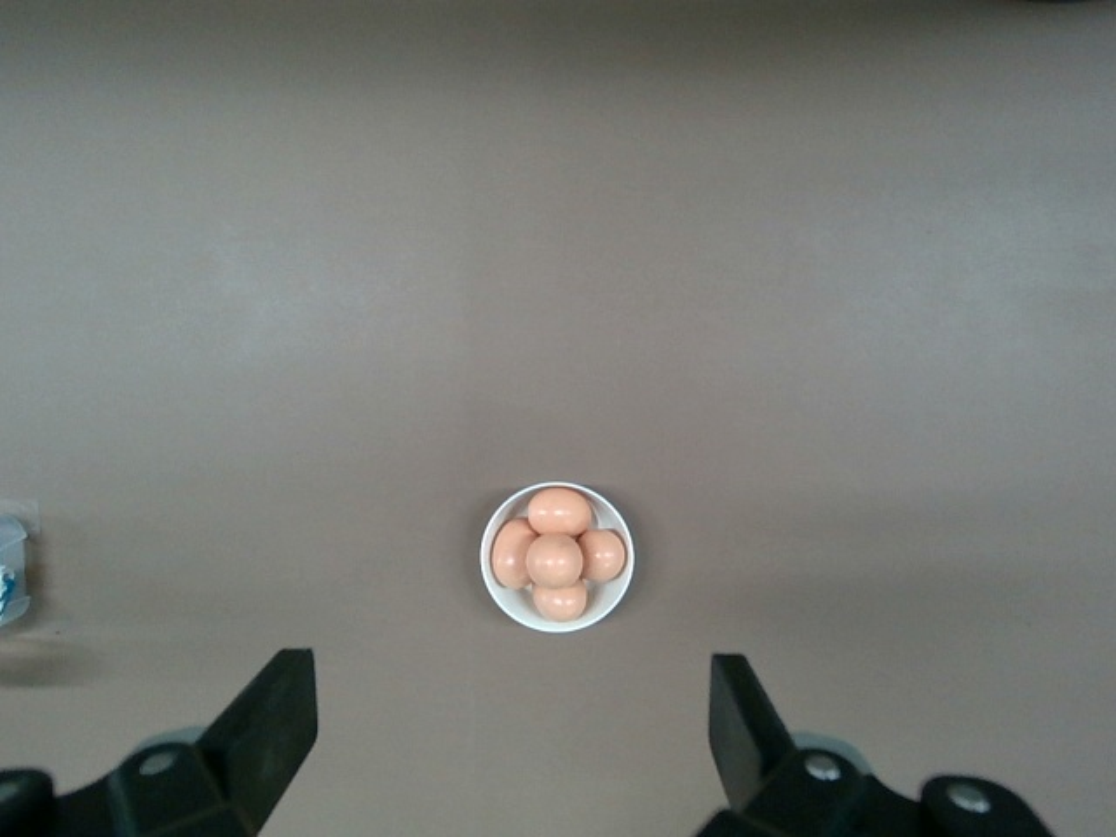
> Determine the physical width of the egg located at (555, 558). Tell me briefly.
Approximately 1.7 in.
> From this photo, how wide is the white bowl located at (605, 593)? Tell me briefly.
Around 4.7 in across.
